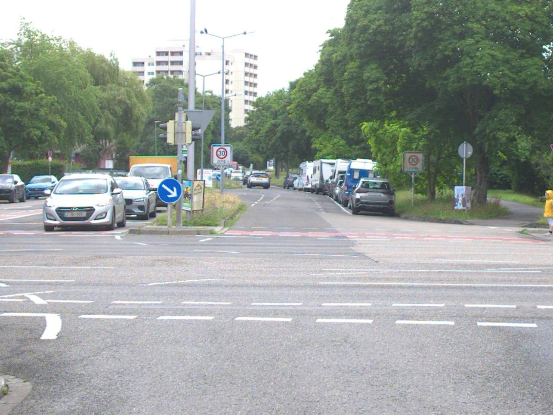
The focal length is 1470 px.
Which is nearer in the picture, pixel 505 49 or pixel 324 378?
pixel 324 378

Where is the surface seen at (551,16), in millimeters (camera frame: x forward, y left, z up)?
(54577, -10218, 7045)

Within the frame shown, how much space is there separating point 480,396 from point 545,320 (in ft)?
14.3

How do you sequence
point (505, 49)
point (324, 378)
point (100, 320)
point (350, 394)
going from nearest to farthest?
point (350, 394) → point (324, 378) → point (100, 320) → point (505, 49)

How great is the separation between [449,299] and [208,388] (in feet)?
22.1

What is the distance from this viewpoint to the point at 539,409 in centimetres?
869

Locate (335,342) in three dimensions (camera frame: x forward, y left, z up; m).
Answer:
(11.54, -0.46, -1.05)

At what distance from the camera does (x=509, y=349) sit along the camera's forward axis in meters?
11.2

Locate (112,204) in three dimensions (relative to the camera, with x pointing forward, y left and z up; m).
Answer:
(37.68, 4.18, 0.07)

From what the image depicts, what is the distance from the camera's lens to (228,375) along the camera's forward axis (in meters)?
9.86

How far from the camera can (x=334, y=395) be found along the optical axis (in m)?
9.17

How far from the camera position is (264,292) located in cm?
1670

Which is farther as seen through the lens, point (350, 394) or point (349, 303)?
point (349, 303)

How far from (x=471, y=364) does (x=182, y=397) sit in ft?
7.72

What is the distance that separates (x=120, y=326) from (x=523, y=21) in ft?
148

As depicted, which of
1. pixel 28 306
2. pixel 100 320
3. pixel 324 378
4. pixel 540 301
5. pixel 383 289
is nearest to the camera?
pixel 324 378

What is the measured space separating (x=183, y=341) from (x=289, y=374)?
1862 mm

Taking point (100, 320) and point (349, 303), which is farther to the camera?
point (349, 303)

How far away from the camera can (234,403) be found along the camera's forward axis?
353 inches

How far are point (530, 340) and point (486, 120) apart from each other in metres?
48.1

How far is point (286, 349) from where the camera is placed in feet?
36.5

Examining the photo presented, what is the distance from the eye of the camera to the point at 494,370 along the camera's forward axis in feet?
33.2

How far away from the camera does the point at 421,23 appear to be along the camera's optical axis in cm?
5640
